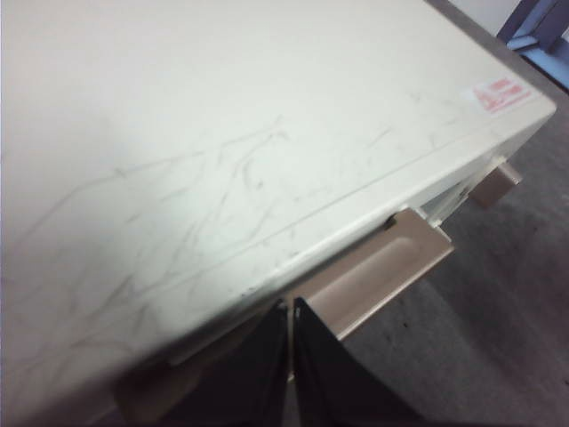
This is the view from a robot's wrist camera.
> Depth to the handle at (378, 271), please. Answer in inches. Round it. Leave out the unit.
6
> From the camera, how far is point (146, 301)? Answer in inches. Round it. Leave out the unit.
4
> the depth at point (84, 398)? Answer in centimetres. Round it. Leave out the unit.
11
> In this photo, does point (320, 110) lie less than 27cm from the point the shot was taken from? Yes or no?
yes
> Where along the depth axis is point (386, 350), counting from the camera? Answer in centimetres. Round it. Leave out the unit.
35
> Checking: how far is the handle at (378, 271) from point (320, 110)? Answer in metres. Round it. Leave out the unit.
0.08
